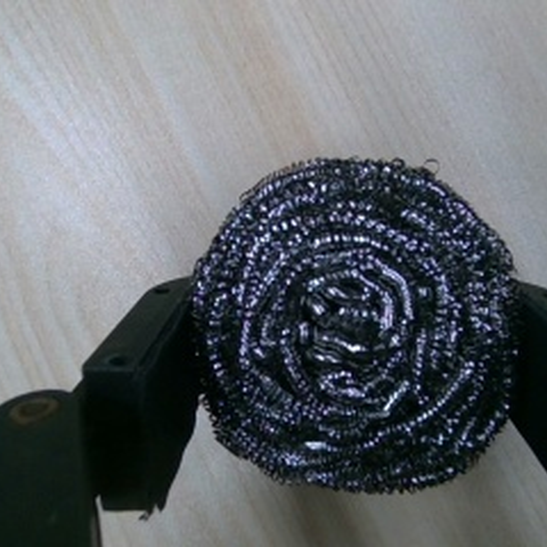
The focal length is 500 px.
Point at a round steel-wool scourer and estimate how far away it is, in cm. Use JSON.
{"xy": [356, 290], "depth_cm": 6.9}
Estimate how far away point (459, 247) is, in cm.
7.0
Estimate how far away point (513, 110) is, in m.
0.115
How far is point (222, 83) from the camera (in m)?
0.117
